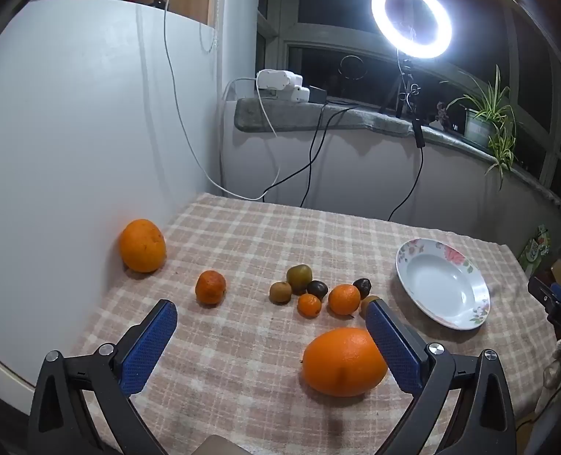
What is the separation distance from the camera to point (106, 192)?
22.1cm

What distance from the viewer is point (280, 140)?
1.716 feet

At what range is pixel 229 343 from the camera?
0.669 feet

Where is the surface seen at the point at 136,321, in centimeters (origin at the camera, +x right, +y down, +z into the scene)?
(-16.5, 10.8, 20.5)

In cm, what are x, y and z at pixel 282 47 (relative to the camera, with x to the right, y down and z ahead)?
(2.4, -96.0, 92.1)

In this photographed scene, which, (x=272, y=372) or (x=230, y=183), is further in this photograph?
(x=230, y=183)

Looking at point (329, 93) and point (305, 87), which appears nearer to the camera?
point (305, 87)

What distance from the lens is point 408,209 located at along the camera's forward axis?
557 millimetres

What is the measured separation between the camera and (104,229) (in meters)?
0.225

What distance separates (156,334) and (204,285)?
0.157 meters

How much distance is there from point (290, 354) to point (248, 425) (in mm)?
85

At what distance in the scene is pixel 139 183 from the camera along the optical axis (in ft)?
0.926

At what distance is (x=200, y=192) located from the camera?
488 mm

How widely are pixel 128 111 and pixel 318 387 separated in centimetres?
37.8

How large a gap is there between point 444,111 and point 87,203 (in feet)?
4.784

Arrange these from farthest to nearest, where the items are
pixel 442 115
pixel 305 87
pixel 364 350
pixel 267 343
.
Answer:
pixel 442 115 > pixel 305 87 > pixel 267 343 > pixel 364 350

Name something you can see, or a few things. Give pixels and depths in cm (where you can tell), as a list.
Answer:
- mandarin [210, 287]: 23.1 cm
- ring light [411, 23]
- pink-and-cream checked cloth [238, 358]: 19.1 cm
- greenish fruit [298, 277]: 26.4 cm
- big orange [344, 362]: 14.1 cm
- white panel [74, 138]

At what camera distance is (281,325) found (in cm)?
22.7
